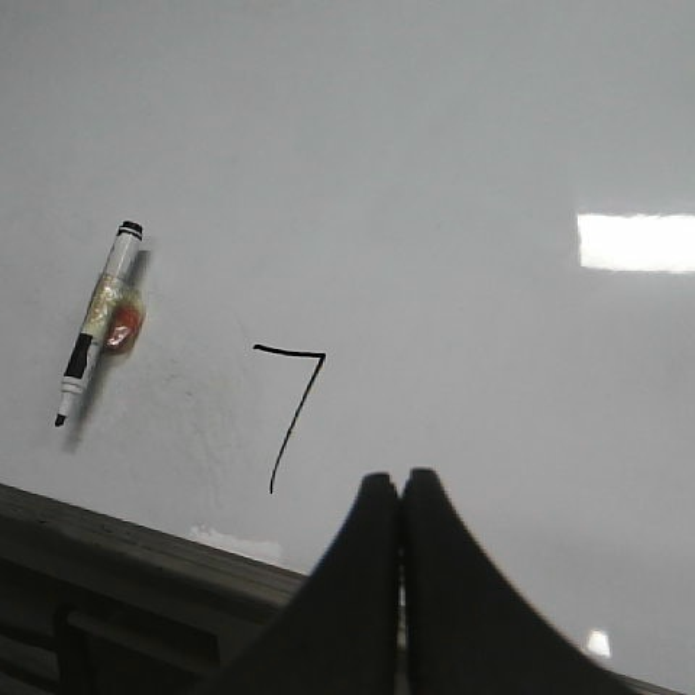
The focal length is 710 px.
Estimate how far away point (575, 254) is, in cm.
37.6
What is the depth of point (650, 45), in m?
0.40
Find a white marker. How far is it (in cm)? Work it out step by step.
Position in the image: (112, 283)
Opposite edges: (55, 424), (137, 224)
Size in the image = √((137 - 55)² + (424 - 224)²) = 216 px
Actual size ≈ 13.8 cm
Depth = focal length × actual size / size in the image = 710 × 13.8 / 216 = 45.4 cm
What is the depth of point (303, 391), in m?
0.41
